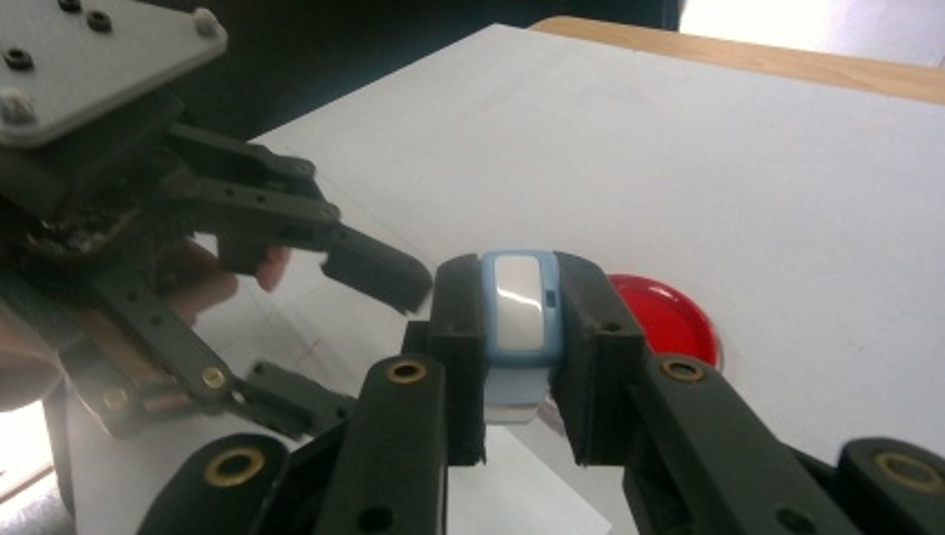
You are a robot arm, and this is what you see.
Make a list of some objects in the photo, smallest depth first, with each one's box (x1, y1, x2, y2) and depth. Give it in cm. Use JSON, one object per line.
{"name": "white paper", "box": [448, 428, 611, 535], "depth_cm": 18.0}
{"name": "red plate", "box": [608, 274, 722, 368], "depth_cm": 20.6}

